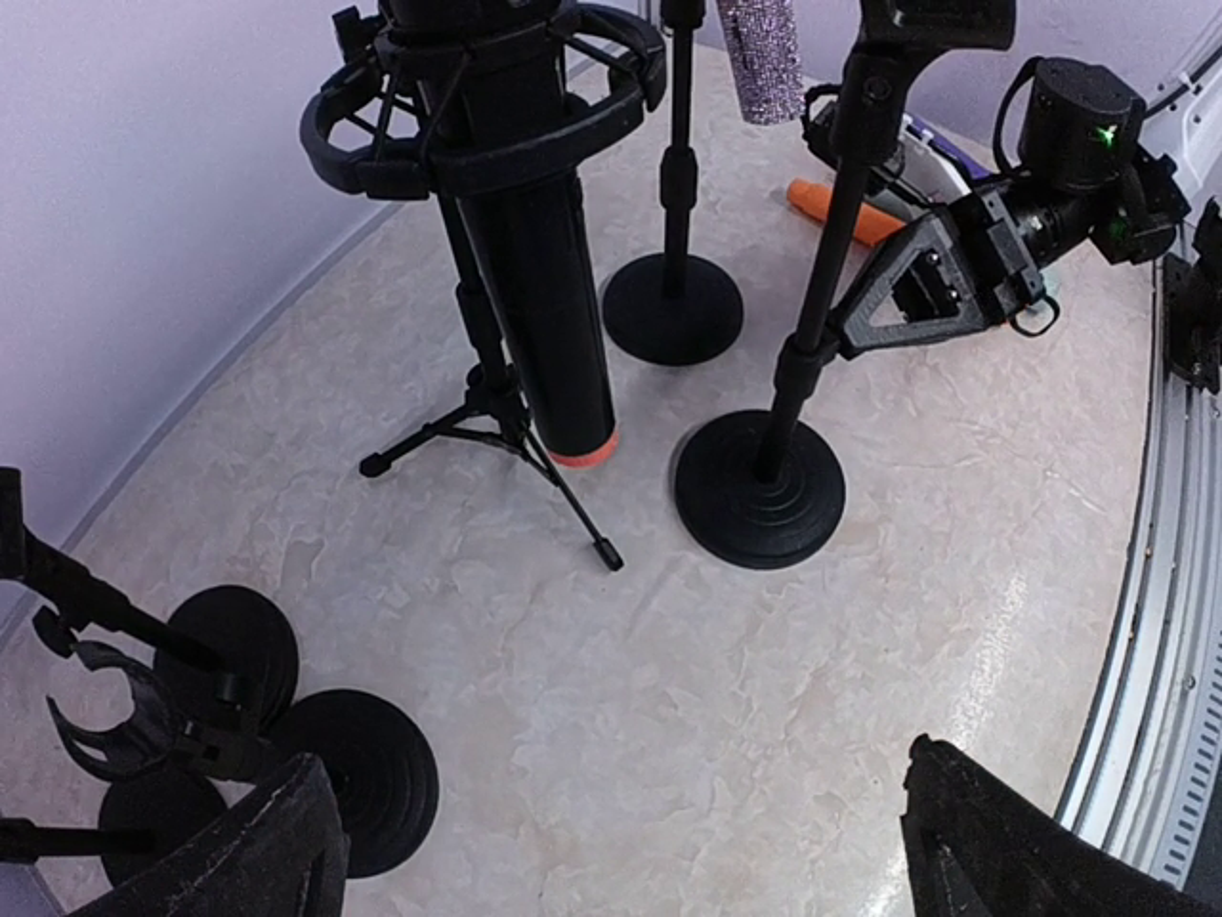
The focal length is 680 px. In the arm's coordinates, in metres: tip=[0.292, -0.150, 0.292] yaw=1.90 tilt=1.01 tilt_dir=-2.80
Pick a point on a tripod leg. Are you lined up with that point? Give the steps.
Tripod leg: pixel (604, 545)
Where the gripper would land if lowered vertically: (639, 823)
Gap right in the picture ≈ -0.016 m
Gap up in the picture ≈ 0.165 m
Picture right, in the arm's axes = (cos(yaw), sin(yaw)) = (cos(1.90), sin(1.90)) = (-0.323, 0.946)
Picture up, in the arm's axes = (-sin(yaw), cos(yaw)) = (-0.946, -0.323)
Move = gap right × picture right + gap up × picture up = -0.016 × (-0.323, 0.946) + 0.165 × (-0.946, -0.323) = (-0.151, -0.068) m
Target = tip + move = (0.292, -0.150) + (-0.151, -0.068) = (0.141, -0.218) m
Distance to move = √((-0.151)² + (-0.068)²) = 0.166 m
Lined up (within 0.02 m)? 0.166 ≥ 0.02, so no
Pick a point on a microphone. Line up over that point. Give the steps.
Microphone: pixel (760, 27)
Where the gripper would land if lowered vertically: (639, 823)
Gap right in the picture ≈ 0.077 m
Gap up in the picture ≈ 0.322 m
Picture right, in the arm's axes = (cos(yaw), sin(yaw)) = (cos(1.90), sin(1.90)) = (-0.323, 0.946)
Picture up, in the arm's axes = (-sin(yaw), cos(yaw)) = (-0.946, -0.323)
Move = gap right × picture right + gap up × picture up = 0.077 × (-0.323, 0.946) + 0.322 × (-0.946, -0.323) = (-0.329, -0.031) m
Target = tip + move = (0.292, -0.150) + (-0.329, -0.031) = (-0.037, -0.181) m
Distance to move = √((-0.329)² + (-0.031)²) = 0.330 m
Lined up to begin with (within 0.02 m)? 0.330 ≥ 0.02, so no
